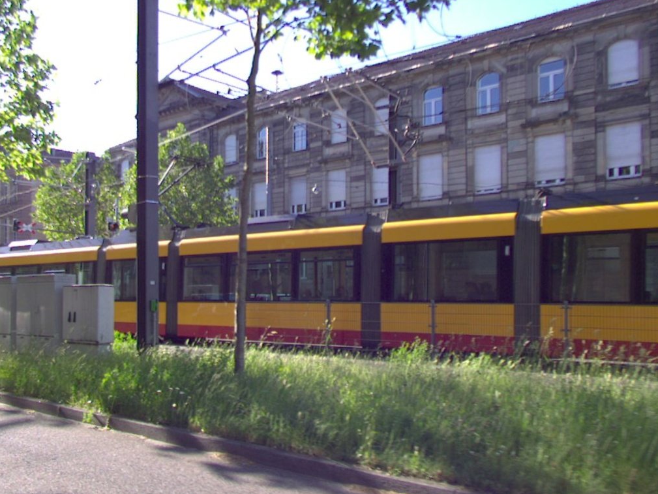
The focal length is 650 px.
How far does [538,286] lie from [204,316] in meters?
8.79

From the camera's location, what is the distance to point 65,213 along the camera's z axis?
4747 cm

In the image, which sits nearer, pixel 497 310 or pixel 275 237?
pixel 497 310

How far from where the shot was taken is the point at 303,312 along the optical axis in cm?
1577

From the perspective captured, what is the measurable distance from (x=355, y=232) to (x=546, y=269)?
4284 millimetres

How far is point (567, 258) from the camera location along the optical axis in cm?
1266

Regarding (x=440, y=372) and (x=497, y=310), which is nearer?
(x=440, y=372)

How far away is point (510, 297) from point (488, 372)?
6160mm

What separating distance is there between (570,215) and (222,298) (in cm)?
884

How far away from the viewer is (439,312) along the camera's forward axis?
13.8 m

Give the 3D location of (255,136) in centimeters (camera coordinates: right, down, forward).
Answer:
(-91, -129, 790)

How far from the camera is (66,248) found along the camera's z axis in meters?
21.5

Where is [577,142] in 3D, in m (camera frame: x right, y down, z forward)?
(12.80, -5.24, 35.79)

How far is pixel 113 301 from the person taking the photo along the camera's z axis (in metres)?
11.8

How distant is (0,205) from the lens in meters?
71.5

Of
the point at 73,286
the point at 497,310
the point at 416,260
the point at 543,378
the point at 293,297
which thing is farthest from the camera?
the point at 293,297

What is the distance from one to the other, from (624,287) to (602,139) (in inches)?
1004

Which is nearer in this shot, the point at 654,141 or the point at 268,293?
the point at 268,293

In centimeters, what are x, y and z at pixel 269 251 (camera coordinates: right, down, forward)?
(-157, 13, 1665)

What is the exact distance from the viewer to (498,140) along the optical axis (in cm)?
3864

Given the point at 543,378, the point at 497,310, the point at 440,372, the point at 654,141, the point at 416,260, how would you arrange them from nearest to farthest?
the point at 543,378 → the point at 440,372 → the point at 497,310 → the point at 416,260 → the point at 654,141

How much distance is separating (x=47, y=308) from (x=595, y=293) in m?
10.3

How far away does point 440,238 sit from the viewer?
54.4ft
